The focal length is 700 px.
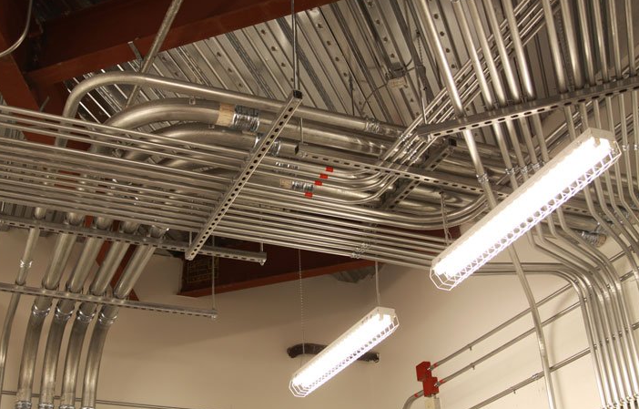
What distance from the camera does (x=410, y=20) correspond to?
4145 millimetres

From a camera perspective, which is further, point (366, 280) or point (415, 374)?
point (366, 280)

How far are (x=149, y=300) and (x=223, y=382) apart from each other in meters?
0.99

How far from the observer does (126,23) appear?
12.1 ft

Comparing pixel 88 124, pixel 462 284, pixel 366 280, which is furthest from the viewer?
pixel 366 280

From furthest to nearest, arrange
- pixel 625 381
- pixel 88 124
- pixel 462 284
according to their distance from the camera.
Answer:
pixel 462 284 → pixel 625 381 → pixel 88 124

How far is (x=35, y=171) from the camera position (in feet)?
11.9

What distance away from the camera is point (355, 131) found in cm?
413

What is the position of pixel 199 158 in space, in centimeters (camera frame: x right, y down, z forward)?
(-62, -24, 364)

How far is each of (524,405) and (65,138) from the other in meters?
3.45

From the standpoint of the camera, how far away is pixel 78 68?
12.4ft

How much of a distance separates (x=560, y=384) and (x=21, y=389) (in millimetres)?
3740

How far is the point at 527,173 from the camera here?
3727 millimetres

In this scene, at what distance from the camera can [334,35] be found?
13.8 feet

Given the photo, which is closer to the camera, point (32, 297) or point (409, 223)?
point (409, 223)

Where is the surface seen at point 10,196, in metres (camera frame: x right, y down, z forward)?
(-1.67, -0.04, 3.77)

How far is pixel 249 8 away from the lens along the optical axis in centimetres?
343

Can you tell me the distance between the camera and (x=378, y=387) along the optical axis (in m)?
6.45

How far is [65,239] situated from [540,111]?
2964 mm

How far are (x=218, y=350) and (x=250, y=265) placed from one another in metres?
0.81

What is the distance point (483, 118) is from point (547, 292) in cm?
209

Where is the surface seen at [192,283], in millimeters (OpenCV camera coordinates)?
(-1161, 724, 6376)

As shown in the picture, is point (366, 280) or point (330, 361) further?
point (366, 280)
